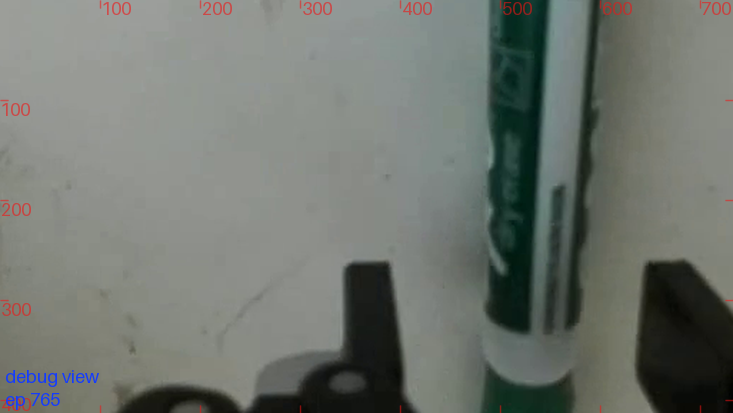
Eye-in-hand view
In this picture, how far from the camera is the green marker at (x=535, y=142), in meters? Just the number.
0.165
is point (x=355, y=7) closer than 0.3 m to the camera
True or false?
True
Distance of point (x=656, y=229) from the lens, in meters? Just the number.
0.189
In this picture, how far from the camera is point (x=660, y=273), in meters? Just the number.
0.161
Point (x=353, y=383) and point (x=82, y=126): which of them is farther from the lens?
point (x=82, y=126)
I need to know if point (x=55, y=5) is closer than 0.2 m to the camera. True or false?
True
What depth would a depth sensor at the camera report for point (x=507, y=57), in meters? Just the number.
0.161
